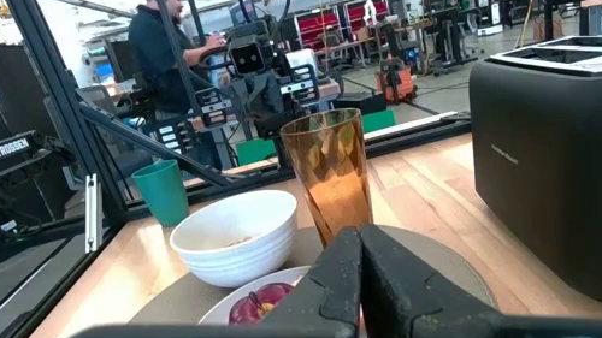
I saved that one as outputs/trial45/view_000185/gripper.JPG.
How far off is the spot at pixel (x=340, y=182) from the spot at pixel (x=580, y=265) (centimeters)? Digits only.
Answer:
20.7
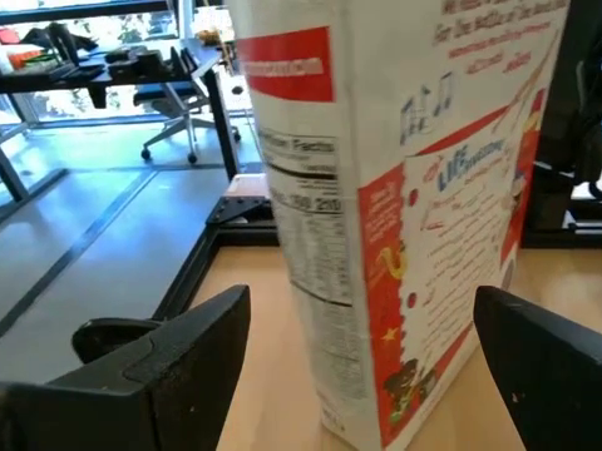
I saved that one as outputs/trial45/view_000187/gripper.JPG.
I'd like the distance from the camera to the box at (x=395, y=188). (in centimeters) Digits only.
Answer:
15.6
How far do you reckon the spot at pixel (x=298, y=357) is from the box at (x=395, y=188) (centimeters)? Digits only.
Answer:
23.5
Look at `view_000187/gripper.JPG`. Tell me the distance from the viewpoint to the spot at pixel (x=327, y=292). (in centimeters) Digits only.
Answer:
17.6
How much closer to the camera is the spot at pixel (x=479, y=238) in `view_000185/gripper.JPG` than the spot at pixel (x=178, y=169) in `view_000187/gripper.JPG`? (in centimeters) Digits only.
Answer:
243.4
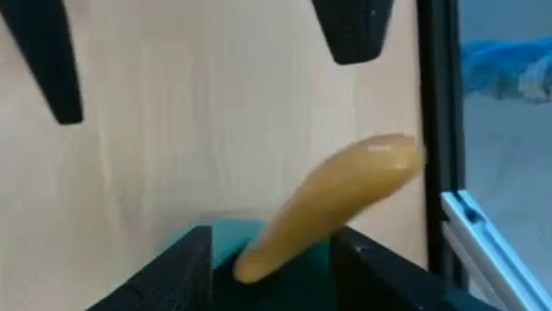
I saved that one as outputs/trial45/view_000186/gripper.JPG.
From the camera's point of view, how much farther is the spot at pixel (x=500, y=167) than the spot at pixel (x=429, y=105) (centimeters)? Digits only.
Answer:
104.1
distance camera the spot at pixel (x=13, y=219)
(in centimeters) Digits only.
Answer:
20.5
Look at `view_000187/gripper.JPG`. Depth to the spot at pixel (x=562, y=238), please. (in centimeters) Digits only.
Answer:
41.7
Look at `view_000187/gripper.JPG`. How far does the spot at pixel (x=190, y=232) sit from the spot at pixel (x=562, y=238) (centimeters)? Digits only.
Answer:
196.9
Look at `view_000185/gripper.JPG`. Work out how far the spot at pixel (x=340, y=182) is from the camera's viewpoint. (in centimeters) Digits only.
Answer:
38.1
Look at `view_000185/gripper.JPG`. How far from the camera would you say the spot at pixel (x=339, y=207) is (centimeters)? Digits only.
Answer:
38.8
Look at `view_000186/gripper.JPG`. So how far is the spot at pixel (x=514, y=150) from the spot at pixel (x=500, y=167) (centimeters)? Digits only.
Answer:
6.8
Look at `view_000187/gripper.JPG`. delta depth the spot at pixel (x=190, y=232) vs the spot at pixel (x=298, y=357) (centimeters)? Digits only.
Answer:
183.7
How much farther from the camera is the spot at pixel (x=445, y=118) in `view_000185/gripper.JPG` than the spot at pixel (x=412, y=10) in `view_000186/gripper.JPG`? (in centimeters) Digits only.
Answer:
53.7
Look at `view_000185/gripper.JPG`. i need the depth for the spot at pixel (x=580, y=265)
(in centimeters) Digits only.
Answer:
28.7
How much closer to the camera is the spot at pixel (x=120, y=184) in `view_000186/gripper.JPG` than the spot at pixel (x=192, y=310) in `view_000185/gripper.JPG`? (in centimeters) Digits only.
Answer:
19.4
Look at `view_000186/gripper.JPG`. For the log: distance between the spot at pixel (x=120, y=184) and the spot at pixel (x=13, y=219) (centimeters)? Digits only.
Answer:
5.3
